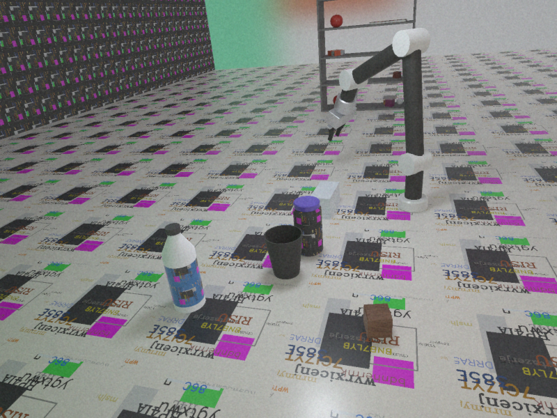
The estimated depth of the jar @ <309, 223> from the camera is 93 centimetres.
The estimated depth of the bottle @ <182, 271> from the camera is 78 centimetres.
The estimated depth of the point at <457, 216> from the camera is 110 centimetres.
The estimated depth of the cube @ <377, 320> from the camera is 70 centimetres.
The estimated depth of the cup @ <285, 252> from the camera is 86 centimetres.
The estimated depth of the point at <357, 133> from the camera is 194 centimetres.
